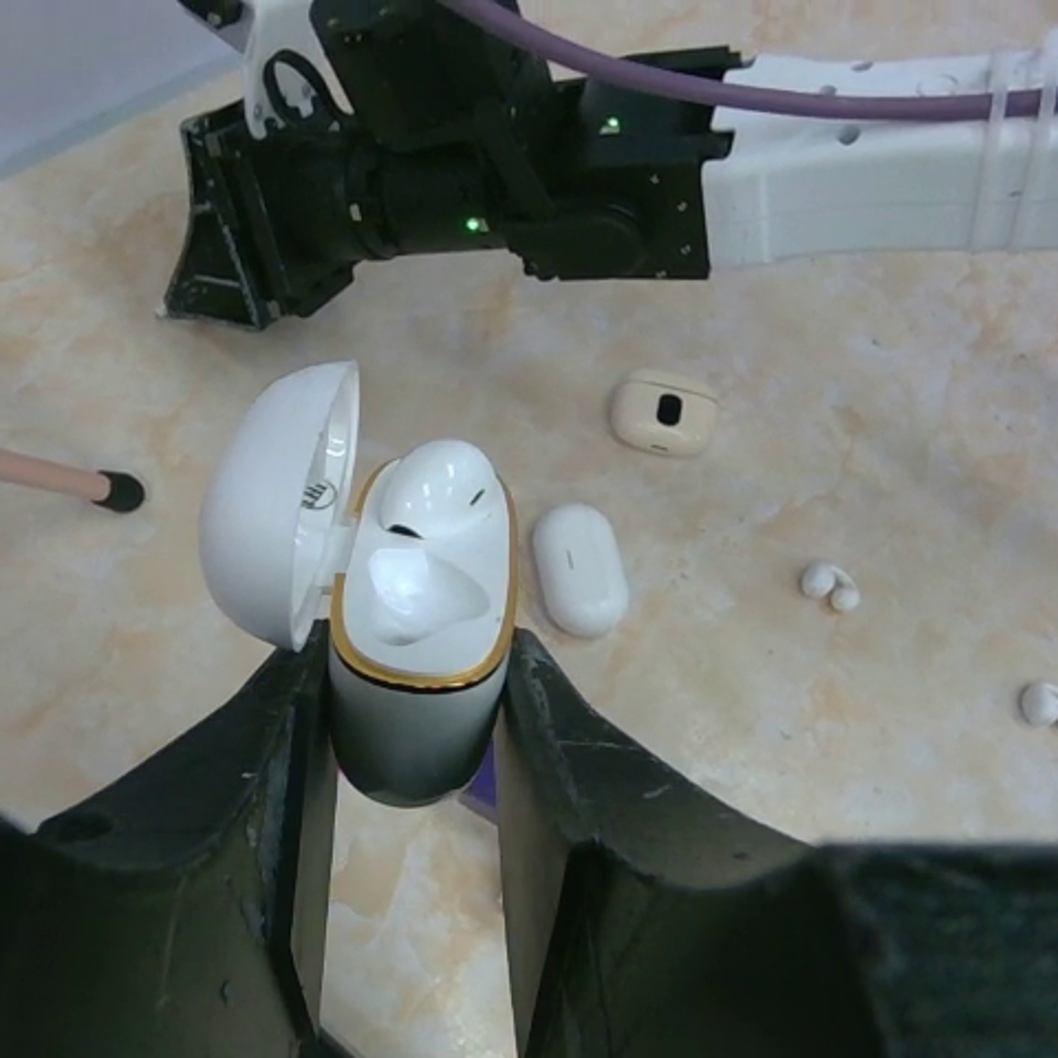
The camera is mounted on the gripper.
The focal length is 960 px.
3D dist the white charging case near (303, 560) to the earbud near (446, 486) ... 2 cm
viewer distance to the earbud near (446, 486) ... 12 cm
the white charging case near (303, 560) distance to camera ... 11 cm
